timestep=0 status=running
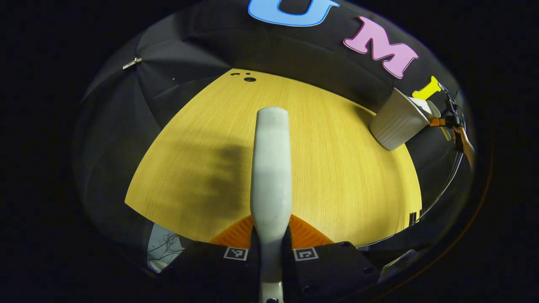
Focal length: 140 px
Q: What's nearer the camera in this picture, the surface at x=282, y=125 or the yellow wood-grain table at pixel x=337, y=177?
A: surface at x=282, y=125
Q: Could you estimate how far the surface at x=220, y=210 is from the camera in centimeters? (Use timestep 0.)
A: 20.7
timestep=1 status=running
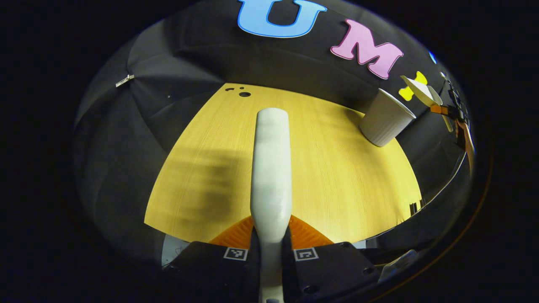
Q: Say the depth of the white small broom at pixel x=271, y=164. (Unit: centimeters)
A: 11.6
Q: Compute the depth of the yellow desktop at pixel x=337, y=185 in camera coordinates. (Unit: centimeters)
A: 33.1
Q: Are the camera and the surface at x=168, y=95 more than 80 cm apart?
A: No
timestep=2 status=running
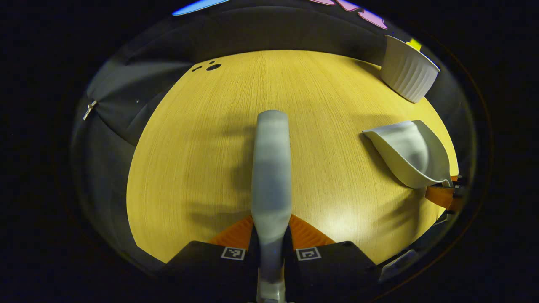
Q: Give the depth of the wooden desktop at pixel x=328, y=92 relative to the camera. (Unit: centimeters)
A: 23.2
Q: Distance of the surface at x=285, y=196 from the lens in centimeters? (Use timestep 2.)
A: 11.2
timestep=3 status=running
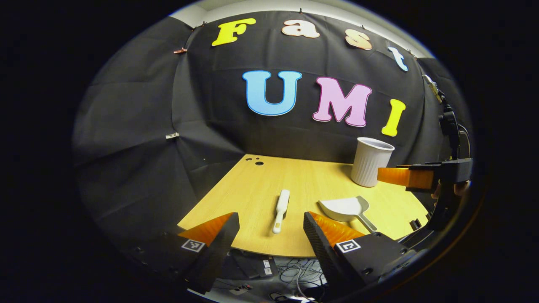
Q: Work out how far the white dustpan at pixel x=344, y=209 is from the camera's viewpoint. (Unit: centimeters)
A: 43.7
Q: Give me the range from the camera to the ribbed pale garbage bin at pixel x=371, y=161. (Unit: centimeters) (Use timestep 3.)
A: 51.1
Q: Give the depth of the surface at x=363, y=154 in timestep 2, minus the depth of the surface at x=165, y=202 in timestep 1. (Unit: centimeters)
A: -4.9
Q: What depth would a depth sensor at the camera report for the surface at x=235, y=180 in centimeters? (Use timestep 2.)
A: 16.7
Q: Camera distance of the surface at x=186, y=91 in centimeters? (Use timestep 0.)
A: 48.9
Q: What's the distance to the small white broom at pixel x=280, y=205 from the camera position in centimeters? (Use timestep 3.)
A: 42.4
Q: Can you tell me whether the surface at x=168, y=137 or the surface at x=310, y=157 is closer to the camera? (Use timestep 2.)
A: surface at x=310, y=157
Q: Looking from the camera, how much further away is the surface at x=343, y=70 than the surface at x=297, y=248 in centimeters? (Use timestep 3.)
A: 22.1
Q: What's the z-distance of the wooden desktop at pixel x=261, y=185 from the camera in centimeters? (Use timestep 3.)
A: 62.0
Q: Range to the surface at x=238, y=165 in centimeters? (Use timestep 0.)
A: 26.5
